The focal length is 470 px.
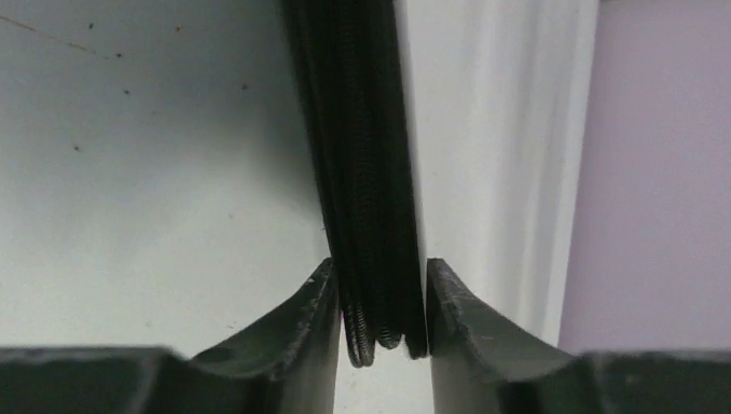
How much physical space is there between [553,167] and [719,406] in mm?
595

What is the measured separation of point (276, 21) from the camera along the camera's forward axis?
0.185m

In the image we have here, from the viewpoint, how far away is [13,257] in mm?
121

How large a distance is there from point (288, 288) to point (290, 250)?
0.66 inches

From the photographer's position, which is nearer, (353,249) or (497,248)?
(353,249)

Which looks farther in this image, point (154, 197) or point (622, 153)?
point (622, 153)

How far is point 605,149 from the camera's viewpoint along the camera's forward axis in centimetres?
72.9

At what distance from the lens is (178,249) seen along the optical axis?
0.523ft

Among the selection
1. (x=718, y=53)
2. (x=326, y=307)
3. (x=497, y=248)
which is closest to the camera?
(x=326, y=307)

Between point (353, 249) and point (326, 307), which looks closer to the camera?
point (326, 307)

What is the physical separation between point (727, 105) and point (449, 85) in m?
0.576

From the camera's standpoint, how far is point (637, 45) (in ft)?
2.357

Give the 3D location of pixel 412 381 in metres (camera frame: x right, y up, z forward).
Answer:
(0.032, -0.117, 0.308)

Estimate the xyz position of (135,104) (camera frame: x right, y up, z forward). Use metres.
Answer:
(-0.069, 0.031, 0.143)

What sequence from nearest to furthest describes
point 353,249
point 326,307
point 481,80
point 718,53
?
point 326,307, point 353,249, point 481,80, point 718,53

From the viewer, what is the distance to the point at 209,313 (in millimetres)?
172

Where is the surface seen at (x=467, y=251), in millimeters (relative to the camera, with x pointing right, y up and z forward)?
(82, -36, 369)

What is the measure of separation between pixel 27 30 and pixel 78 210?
4.7 centimetres

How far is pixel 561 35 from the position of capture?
557mm

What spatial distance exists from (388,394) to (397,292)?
0.176 m

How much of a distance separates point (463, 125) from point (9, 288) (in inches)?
11.18

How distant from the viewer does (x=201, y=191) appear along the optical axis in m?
0.165

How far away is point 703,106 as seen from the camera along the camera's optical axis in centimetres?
65.9
